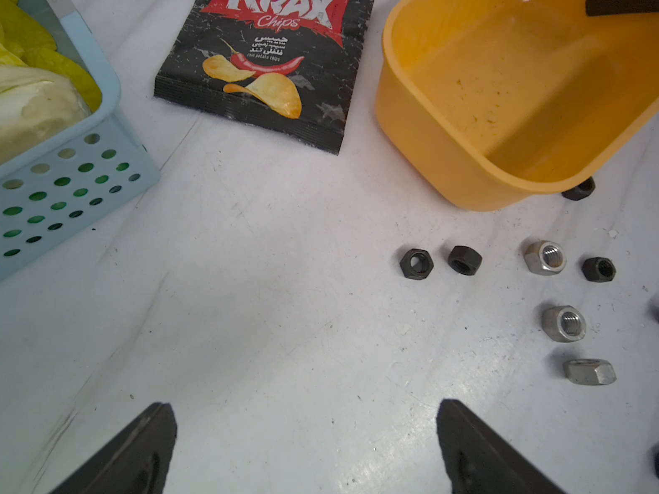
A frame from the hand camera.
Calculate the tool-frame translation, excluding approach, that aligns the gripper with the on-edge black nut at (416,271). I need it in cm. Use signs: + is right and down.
(9.6, 2.5)
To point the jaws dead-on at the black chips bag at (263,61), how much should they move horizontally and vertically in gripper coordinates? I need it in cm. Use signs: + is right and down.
(-2.6, -11.4)
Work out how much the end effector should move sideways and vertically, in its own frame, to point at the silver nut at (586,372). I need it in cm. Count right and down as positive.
(20.6, 7.3)
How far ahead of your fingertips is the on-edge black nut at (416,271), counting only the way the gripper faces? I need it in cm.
12.9
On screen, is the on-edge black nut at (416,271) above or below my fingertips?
above
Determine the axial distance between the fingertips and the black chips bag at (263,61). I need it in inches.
8.5
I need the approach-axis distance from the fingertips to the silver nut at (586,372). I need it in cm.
7.8
